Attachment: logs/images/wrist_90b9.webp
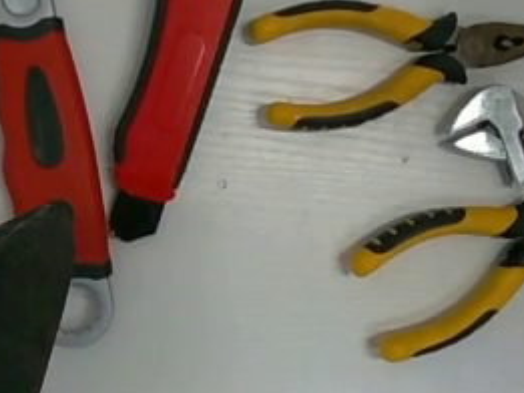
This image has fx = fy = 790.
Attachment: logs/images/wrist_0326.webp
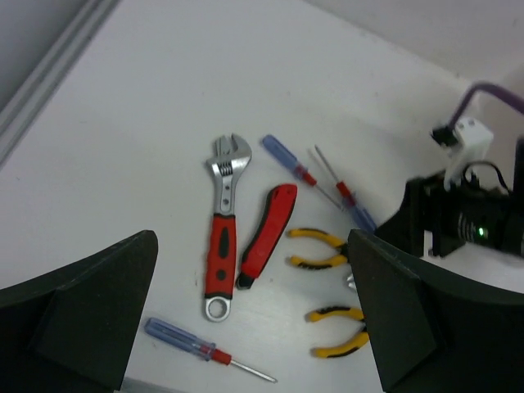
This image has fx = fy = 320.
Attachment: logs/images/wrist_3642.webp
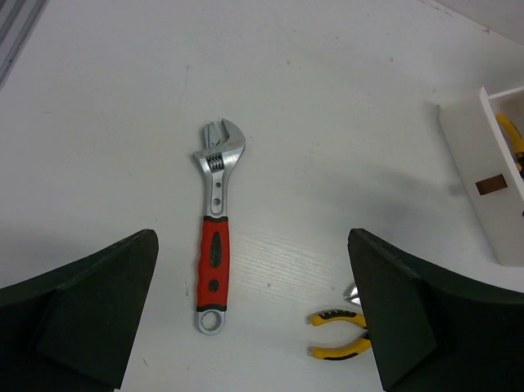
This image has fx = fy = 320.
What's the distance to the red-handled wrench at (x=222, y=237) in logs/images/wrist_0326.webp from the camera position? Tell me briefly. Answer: Close to 40.2cm.
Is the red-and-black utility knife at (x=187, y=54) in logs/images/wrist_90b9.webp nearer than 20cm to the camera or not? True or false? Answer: false
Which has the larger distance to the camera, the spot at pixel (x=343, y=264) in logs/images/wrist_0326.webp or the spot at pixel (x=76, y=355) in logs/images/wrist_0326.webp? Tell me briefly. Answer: The spot at pixel (x=343, y=264) in logs/images/wrist_0326.webp is farther.
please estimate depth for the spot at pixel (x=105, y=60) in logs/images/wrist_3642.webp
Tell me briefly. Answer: Its depth is about 38.8cm.
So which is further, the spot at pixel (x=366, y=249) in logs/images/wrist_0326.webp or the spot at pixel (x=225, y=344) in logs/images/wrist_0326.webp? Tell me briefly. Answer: The spot at pixel (x=225, y=344) in logs/images/wrist_0326.webp lies farther out.
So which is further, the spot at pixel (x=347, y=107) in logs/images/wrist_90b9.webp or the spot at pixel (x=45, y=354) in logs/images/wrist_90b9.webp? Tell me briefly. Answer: The spot at pixel (x=347, y=107) in logs/images/wrist_90b9.webp, by depth.
